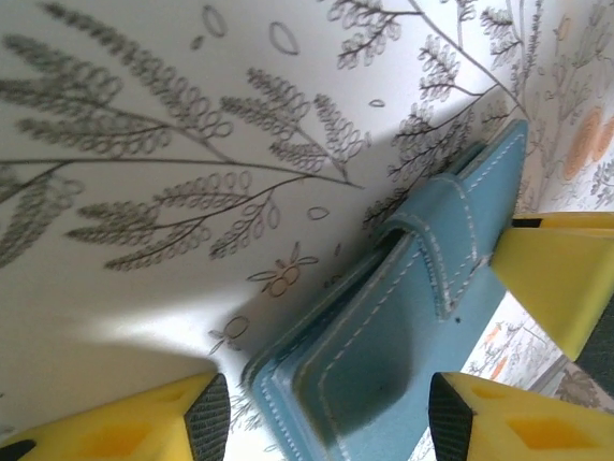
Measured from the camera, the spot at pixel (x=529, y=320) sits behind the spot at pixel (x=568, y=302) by 18 centimeters.
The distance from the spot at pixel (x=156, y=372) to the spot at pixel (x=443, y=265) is 7 centimeters.
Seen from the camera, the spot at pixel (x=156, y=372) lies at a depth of 8 centimeters.
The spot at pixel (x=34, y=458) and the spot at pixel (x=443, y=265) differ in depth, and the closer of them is the spot at pixel (x=34, y=458).
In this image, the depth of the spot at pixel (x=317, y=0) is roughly 7 centimeters.
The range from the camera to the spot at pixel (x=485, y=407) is 7 centimeters.
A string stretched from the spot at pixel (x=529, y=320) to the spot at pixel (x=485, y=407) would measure 26 centimeters.
